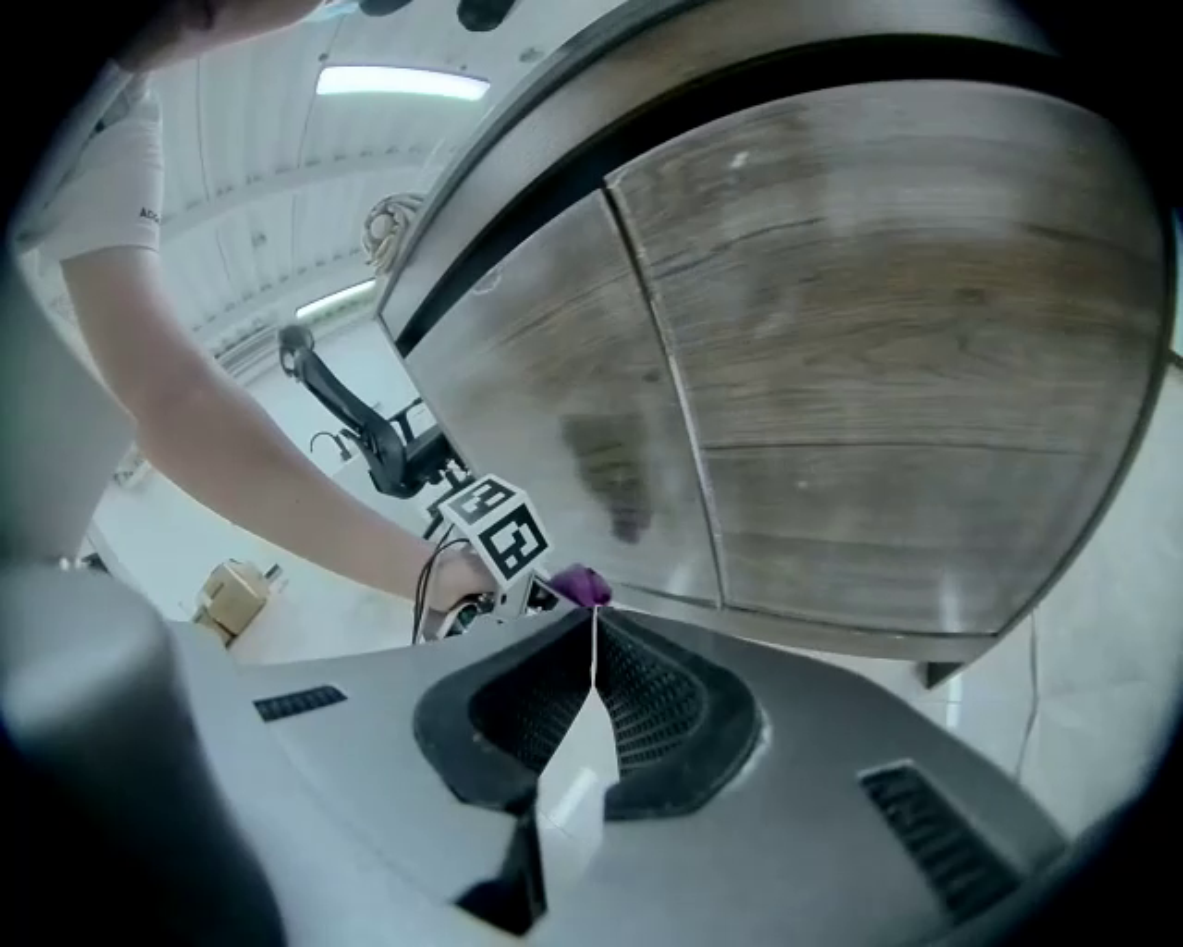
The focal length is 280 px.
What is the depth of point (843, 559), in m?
0.195
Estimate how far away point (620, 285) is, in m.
0.162
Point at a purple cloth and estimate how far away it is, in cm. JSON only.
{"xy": [577, 583], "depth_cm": 33.1}
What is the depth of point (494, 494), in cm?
25.4
